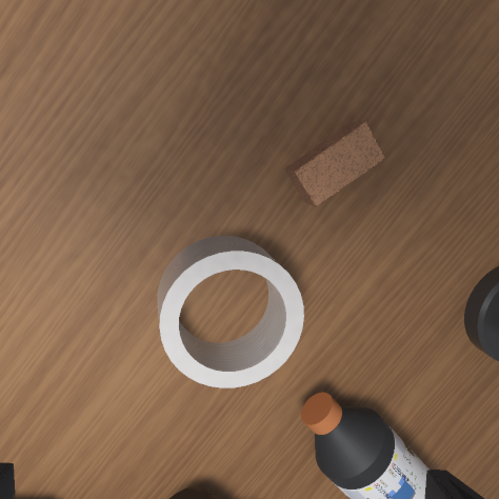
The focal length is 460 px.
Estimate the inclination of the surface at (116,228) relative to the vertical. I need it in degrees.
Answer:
90 degrees
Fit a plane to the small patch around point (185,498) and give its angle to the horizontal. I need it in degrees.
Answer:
90 degrees
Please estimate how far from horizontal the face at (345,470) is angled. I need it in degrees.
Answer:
43 degrees
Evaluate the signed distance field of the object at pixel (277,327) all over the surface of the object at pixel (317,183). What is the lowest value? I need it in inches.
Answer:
1.9 inches
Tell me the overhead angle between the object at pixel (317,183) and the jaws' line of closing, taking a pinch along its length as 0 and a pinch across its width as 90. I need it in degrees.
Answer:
35 degrees
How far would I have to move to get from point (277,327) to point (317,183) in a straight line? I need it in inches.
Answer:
4.3 inches
